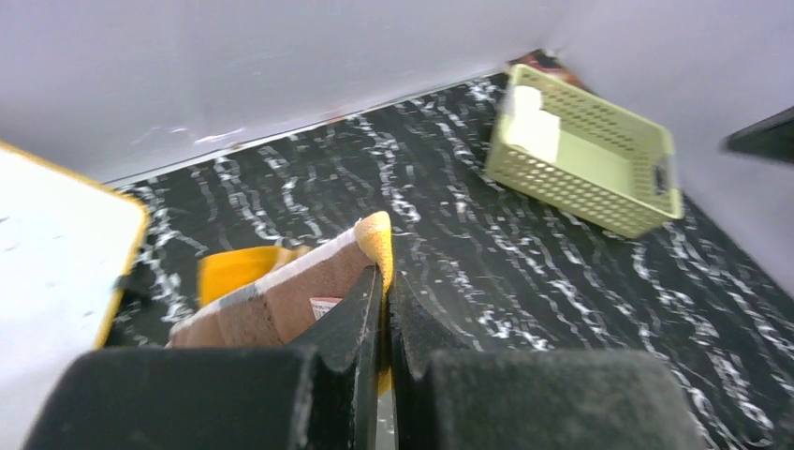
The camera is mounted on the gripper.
Give your best guess for how wide the green basket located at [629, 152] is. I need it in cm. No need to be exact.
30cm or so.
Tell me the distance from the viewpoint to the green basket located at [629, 152]. I need it in cm. No need to be exact.
Approximately 74cm.
